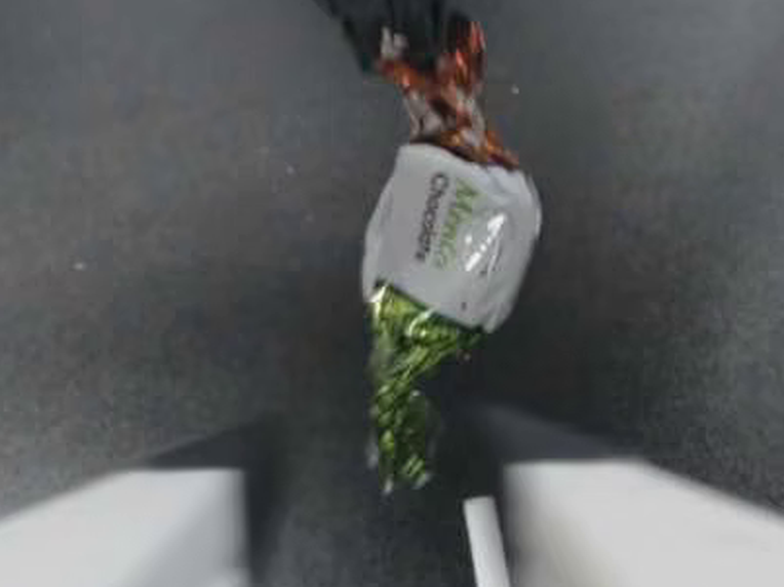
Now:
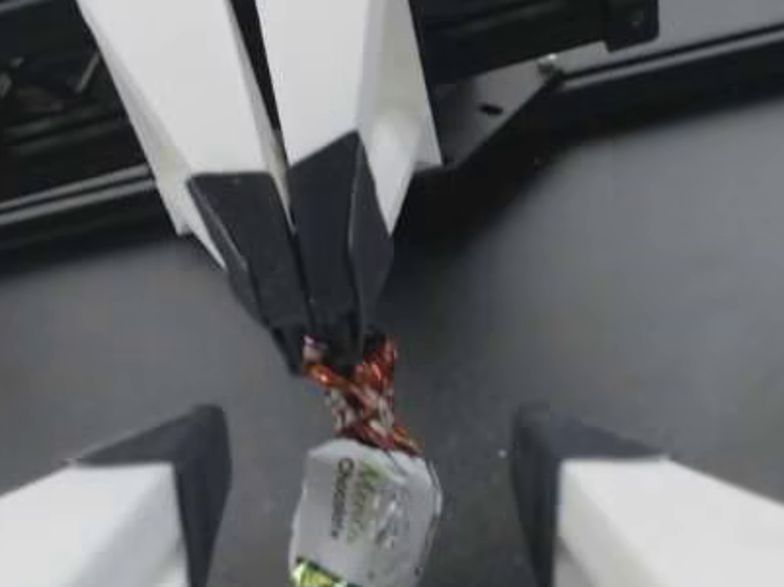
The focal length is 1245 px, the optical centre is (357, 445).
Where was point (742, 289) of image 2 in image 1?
out of view
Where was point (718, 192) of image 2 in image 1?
out of view
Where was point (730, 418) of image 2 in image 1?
[764, 50]
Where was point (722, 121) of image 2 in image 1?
out of view
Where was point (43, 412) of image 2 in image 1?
[10, 36]
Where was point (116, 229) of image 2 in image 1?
out of view
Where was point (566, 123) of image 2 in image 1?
out of view
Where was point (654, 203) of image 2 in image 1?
out of view
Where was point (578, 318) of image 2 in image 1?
out of view
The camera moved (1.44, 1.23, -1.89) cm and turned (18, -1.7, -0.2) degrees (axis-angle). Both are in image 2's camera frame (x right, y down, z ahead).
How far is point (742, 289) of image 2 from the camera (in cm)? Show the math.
In image 1: out of view, so can't triangulate
Estimated depth ≈ 49.9 cm
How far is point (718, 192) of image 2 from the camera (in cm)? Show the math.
In image 1: out of view, so can't triangulate
Estimated depth ≈ 54.5 cm
